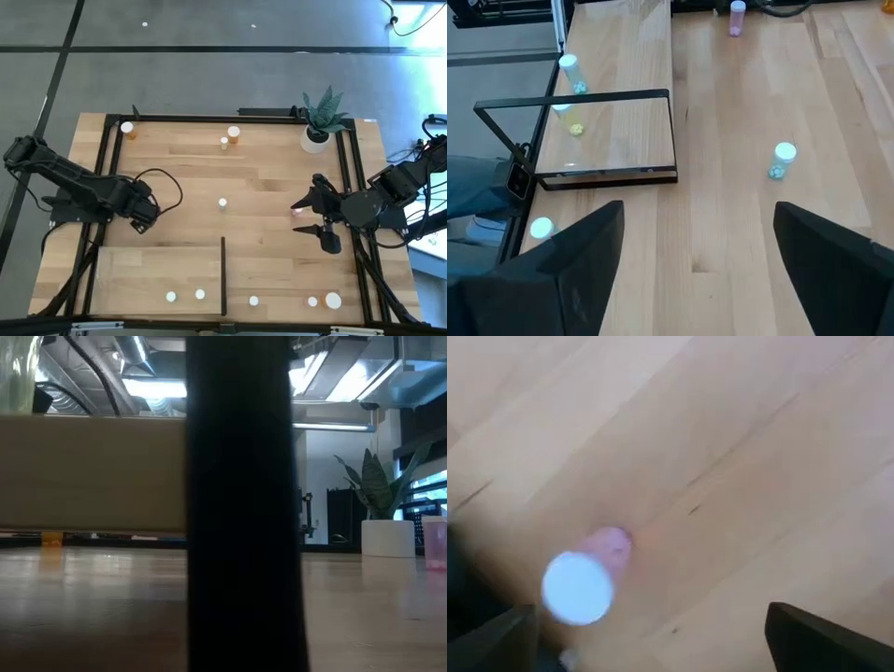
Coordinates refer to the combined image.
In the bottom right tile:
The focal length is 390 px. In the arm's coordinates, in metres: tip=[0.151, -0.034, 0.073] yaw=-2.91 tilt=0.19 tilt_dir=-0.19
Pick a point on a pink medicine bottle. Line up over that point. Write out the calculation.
Pink medicine bottle: pixel (580, 585)
Going straight down, the gripper lands at: (665, 544)
Gap right in the picture: about -0.028 m
Gap up in the picture: about -0.002 m
Picture right, in the arm's axes = (cos(yaw), sin(yaw)) = (cos(-2.91), sin(-2.91)) = (-0.973, -0.230)
Picture up, in the arm's axes = (-sin(yaw), cos(yaw)) = (0.230, -0.973)
Move = gap right * picture right + gap up * picture up = -0.028 * (-0.973, -0.230) + (-0.002) * (0.230, -0.973) = (0.027, 0.008) m
Goal = tip + move = (0.151, -0.034) + (0.027, 0.008) = (0.178, -0.026) m
Length of the move = sqrt(0.027^2 + 0.008^2) = 0.028 m
Lined up before moving (within 0.02 m)? 0.028 >= 0.02, so no
